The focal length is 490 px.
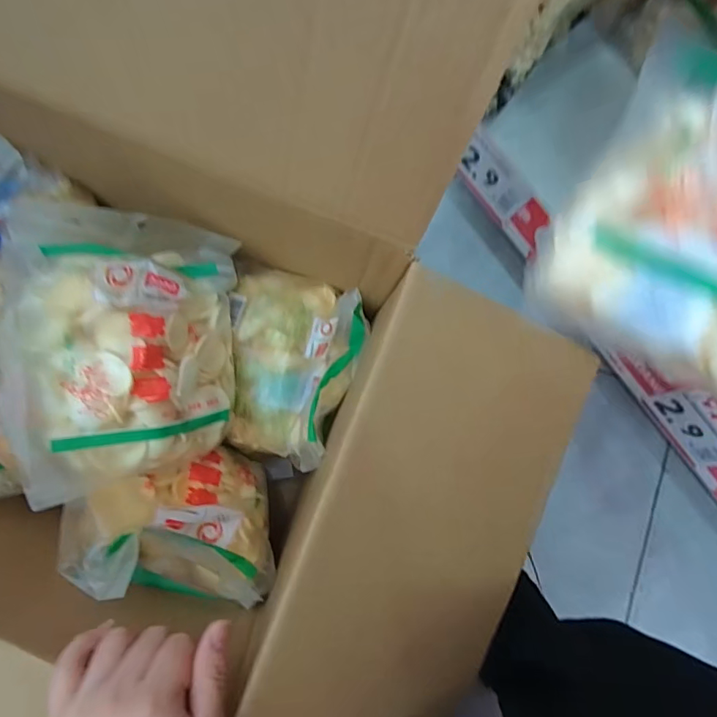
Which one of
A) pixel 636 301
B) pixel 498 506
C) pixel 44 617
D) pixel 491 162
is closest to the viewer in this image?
pixel 636 301

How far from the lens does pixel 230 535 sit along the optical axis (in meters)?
0.43

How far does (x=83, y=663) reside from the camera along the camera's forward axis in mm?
268

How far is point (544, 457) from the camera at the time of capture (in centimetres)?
33.5

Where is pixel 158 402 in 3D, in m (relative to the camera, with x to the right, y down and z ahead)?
(-0.167, 0.036, 0.392)

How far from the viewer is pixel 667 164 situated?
0.32 m

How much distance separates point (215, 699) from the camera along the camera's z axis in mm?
265

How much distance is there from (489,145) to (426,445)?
0.39 metres

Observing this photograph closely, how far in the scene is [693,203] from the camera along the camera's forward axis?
0.31 metres

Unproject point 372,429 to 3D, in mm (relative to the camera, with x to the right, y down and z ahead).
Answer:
(8, 44, 299)

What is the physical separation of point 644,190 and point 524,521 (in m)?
0.22

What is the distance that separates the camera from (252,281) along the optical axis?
1.621 ft

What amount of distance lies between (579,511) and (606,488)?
4.9 cm

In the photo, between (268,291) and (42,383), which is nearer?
(42,383)

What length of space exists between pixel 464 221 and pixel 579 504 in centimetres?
39.5

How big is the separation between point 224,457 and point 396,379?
26.3 cm

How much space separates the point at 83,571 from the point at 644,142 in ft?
1.59

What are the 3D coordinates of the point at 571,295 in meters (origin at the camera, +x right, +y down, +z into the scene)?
(0.131, -0.038, 0.316)

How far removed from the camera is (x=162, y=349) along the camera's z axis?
402mm

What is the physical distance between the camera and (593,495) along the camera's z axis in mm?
650

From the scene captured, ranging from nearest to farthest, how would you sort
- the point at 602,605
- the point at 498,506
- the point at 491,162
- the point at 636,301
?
the point at 636,301 → the point at 498,506 → the point at 491,162 → the point at 602,605

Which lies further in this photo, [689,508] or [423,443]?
[689,508]
